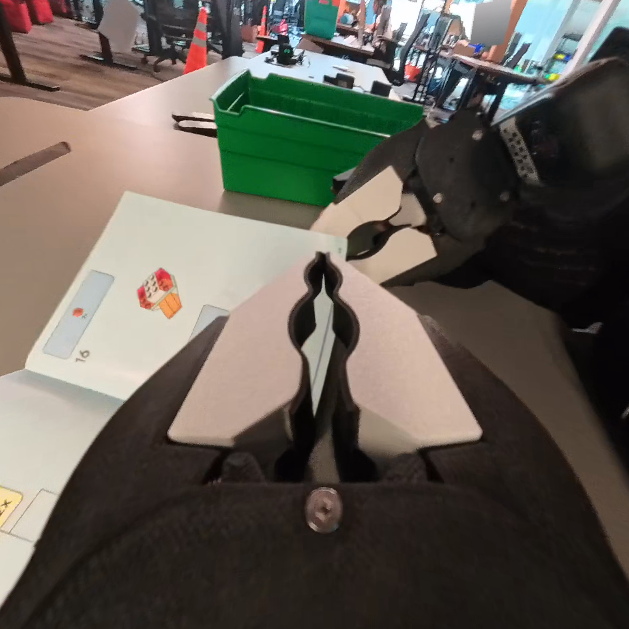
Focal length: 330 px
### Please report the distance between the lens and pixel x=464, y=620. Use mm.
approximately 43 millimetres

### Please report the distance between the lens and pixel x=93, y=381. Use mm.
approximately 200 millimetres

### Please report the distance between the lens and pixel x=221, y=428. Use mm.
approximately 69 millimetres

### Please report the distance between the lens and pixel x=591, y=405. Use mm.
approximately 256 millimetres

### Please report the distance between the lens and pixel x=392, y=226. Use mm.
approximately 226 millimetres

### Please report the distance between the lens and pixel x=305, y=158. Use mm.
approximately 356 millimetres

